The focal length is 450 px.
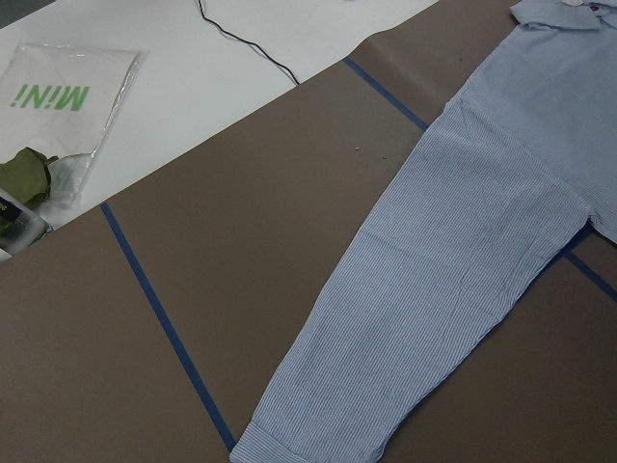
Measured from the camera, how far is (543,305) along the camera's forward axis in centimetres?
46.3

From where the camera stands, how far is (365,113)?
2.001 ft

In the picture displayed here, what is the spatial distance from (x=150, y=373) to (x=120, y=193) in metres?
0.249

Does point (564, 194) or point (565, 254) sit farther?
point (564, 194)

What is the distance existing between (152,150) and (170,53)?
0.781 ft

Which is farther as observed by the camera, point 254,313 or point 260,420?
point 254,313

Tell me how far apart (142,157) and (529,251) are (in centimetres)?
60.9

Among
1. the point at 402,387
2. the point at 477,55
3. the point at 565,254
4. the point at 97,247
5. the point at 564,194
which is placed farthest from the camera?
the point at 477,55

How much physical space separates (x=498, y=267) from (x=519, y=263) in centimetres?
2.2

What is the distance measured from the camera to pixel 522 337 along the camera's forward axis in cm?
45.1

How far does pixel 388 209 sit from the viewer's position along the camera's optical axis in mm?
536

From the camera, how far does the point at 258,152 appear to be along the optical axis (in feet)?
1.971

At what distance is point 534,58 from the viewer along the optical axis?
0.617m

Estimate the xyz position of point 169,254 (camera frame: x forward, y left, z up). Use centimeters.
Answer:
(54.5, 17.0, -2.4)

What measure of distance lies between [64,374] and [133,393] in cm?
8.6

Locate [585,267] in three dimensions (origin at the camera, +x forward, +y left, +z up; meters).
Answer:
(0.476, -0.294, -0.036)

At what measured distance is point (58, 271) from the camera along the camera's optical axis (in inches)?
21.74

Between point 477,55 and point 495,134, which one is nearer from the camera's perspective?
point 495,134

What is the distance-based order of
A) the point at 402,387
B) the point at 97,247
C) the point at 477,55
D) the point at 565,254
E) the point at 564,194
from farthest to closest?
the point at 477,55 → the point at 97,247 → the point at 564,194 → the point at 565,254 → the point at 402,387

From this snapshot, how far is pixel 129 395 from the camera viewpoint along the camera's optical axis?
471 millimetres

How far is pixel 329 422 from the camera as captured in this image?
1.421ft

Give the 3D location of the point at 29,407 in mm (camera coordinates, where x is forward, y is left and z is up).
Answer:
(478, 299, -186)

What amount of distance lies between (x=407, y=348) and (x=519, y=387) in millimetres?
109
